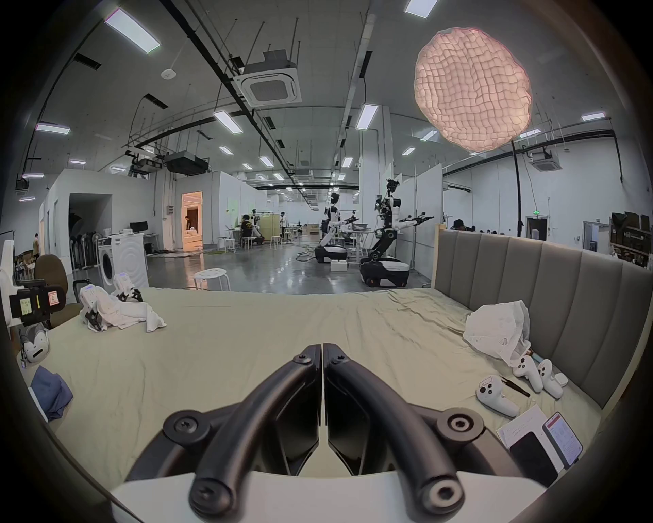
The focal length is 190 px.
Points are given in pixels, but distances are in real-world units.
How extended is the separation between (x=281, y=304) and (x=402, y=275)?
6.933 ft

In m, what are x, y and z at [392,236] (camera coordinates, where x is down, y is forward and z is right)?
(-0.362, 2.645, 0.936)

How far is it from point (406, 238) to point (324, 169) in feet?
16.20

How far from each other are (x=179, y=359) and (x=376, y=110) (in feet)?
15.55

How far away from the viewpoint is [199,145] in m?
5.31

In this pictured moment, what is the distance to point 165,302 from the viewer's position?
0.77 metres

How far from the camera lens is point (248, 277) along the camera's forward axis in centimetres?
319.6

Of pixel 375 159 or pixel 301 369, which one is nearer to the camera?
pixel 301 369

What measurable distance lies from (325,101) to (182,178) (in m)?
6.06

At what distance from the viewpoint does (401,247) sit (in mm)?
4015

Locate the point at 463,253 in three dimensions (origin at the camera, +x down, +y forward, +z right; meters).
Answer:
(-0.043, 0.783, 0.657)

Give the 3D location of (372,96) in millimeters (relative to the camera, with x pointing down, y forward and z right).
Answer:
(-4935, 4275, 1367)

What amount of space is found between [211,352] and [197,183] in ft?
25.84

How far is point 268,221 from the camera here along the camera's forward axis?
6.72 m

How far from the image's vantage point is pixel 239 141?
5.84m

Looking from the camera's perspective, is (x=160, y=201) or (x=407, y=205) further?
(x=160, y=201)

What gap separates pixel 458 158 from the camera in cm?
584.2

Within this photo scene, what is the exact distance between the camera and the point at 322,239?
14.275 feet

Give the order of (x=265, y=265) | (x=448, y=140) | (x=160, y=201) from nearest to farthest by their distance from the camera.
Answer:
(x=448, y=140) < (x=265, y=265) < (x=160, y=201)

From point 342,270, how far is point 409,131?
589.4cm

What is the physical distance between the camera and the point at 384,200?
2.54 metres

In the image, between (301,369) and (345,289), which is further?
(345,289)

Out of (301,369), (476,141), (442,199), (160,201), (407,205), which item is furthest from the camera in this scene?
(160,201)
